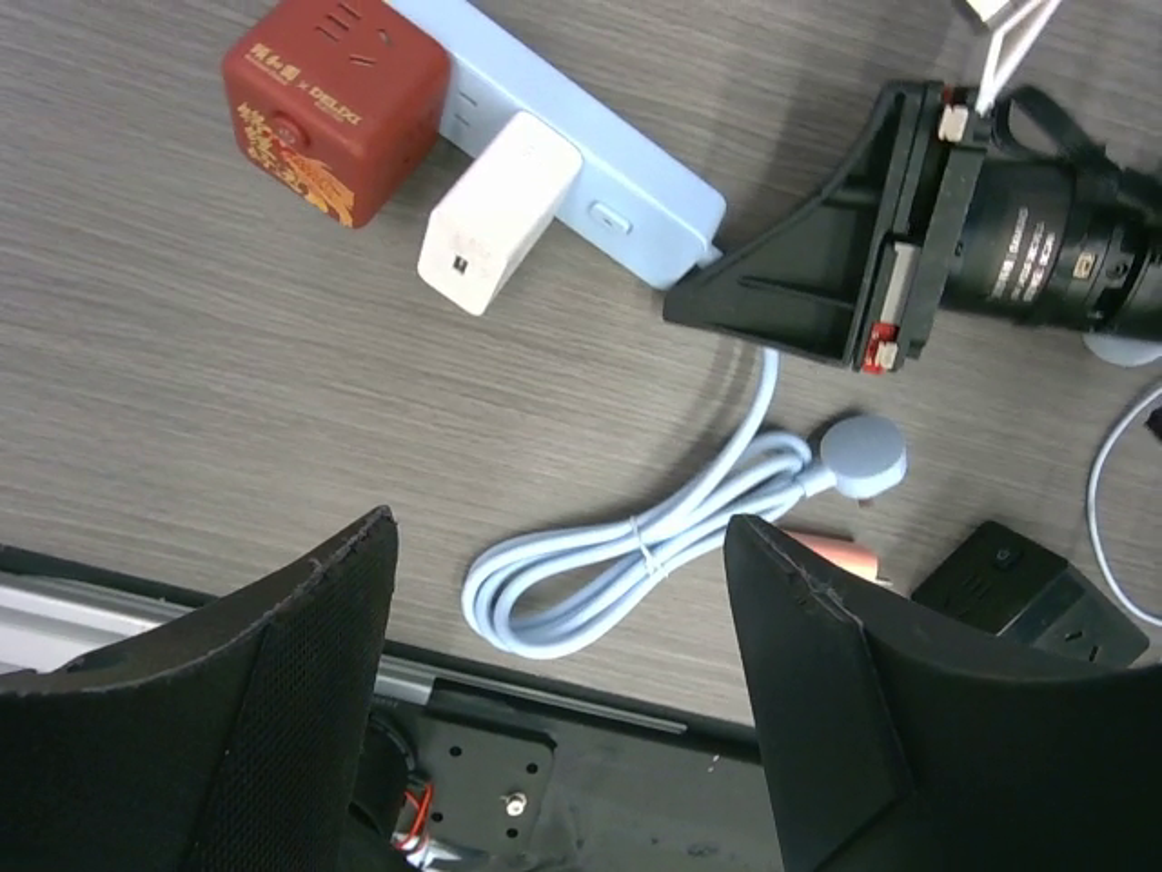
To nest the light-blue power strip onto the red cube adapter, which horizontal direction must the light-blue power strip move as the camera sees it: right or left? left
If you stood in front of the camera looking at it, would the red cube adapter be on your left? no
